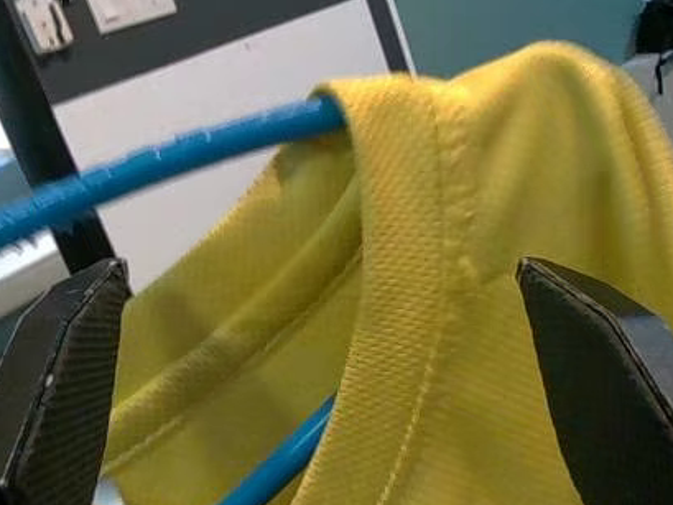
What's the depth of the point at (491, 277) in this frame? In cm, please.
~11.9 cm
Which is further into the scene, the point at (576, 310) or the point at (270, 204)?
The point at (270, 204)
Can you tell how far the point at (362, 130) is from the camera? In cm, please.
~11.1 cm
